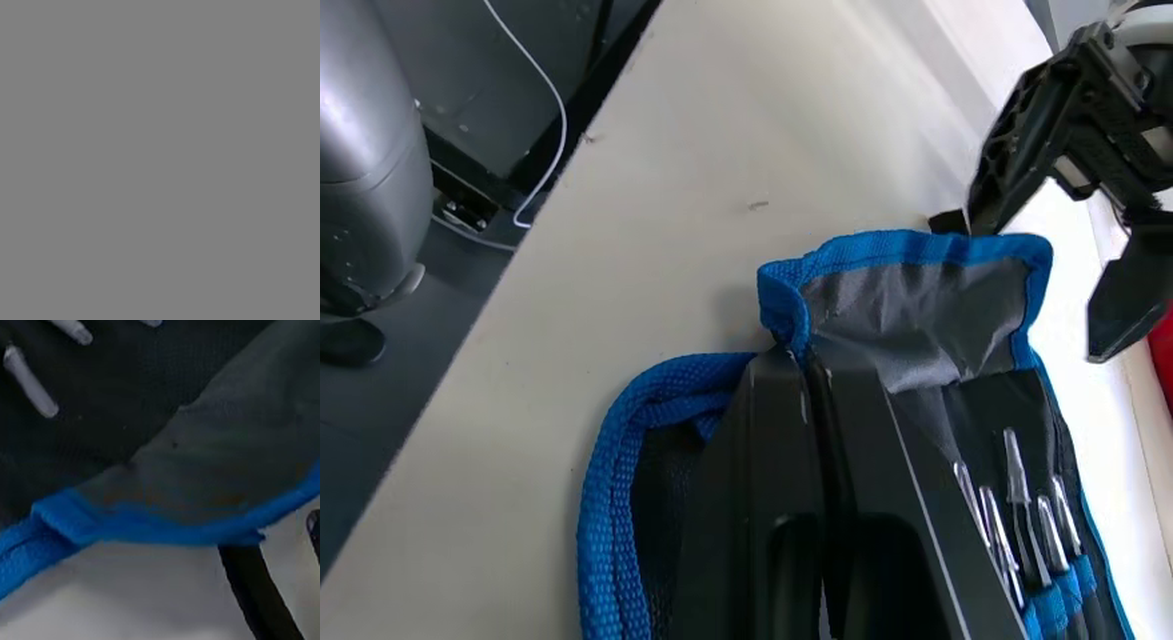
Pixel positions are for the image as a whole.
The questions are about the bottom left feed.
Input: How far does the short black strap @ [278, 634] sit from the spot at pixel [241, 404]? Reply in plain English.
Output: It comes to 0.046 meters.
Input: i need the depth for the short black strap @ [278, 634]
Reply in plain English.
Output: It's roughly 0.110 meters from the lens.
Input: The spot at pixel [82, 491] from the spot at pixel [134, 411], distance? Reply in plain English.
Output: 0.028 meters or so.
